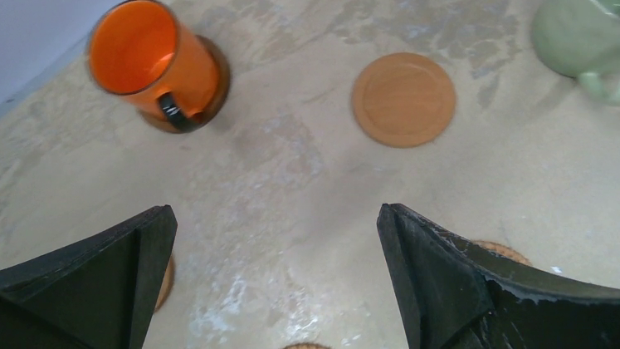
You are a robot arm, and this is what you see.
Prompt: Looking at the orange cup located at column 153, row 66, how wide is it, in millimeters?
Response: Just about 75 millimeters.

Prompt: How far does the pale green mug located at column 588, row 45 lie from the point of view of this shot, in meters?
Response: That's 0.255 meters.

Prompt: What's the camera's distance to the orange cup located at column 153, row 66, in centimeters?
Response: 35.5 centimeters or so.

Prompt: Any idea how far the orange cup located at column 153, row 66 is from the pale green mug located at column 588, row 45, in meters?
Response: ~0.368 meters

